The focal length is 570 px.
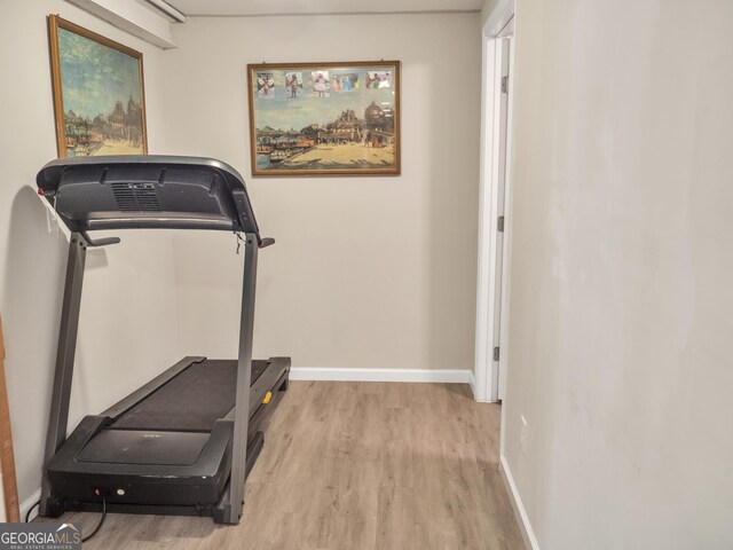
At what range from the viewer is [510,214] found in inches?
99.0

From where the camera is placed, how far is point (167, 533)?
229 cm

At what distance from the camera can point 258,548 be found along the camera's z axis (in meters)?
2.18

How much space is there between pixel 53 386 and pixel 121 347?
721mm

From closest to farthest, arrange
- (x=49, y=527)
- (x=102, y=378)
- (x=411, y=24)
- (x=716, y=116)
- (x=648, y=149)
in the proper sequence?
(x=716, y=116) → (x=648, y=149) → (x=49, y=527) → (x=102, y=378) → (x=411, y=24)

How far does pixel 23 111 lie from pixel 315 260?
1.96 m

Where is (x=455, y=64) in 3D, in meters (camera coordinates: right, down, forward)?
(0.57, -1.35, 3.65)

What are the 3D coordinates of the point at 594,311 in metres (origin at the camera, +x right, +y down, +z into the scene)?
(0.60, 0.09, 1.49)

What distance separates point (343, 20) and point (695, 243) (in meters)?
3.19

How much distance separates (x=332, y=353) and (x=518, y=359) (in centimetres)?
184

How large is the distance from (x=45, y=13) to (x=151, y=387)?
1.94 metres

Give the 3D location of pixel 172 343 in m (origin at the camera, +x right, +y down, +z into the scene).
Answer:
(-1.34, 0.47, 3.91)

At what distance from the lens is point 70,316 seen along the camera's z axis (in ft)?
8.01

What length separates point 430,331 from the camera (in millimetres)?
3930

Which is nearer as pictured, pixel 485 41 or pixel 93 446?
pixel 93 446

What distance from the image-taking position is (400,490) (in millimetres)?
2582

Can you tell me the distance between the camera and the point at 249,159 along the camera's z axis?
3803 millimetres

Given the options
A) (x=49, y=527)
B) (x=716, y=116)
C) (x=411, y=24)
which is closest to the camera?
(x=716, y=116)

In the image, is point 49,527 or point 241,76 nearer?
point 49,527

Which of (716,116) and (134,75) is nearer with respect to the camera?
(716,116)

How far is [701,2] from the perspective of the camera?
3.14 feet

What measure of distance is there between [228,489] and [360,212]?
2.02m

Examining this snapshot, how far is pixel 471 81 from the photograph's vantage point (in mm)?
3658
